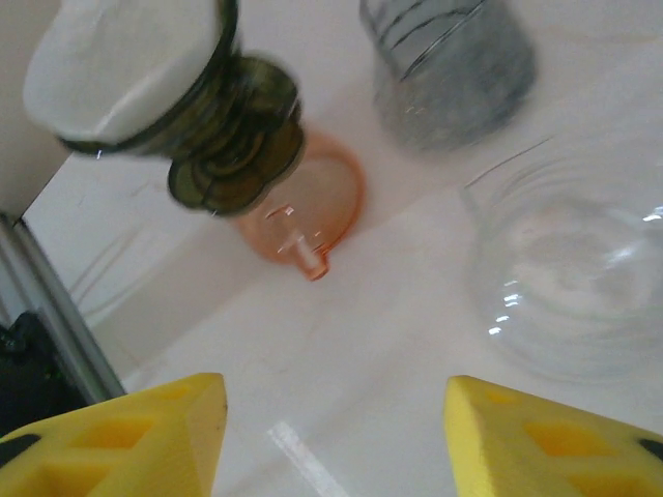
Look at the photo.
Seen from the camera, the surface at [297, 430] lies at a depth of 263 mm.
Of the surface at [585, 200] and the surface at [388, 119], the more distant from the viewpoint is the surface at [388, 119].
The estimated depth of the surface at [483, 256] from the camera is 251 mm.
